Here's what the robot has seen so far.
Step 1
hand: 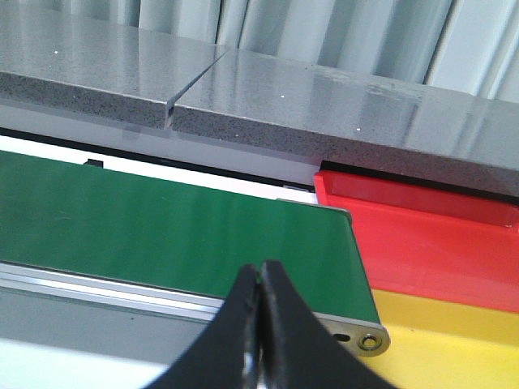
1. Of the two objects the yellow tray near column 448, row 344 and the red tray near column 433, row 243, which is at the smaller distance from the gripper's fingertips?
the yellow tray
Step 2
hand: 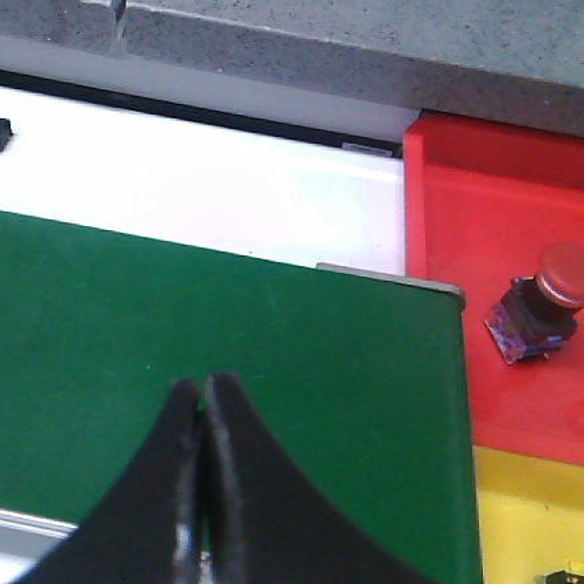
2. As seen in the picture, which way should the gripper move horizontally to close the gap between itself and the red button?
right
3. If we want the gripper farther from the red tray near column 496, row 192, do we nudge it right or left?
left
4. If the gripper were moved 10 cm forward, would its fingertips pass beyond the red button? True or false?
false
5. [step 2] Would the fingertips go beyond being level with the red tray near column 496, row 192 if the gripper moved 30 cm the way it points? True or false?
false
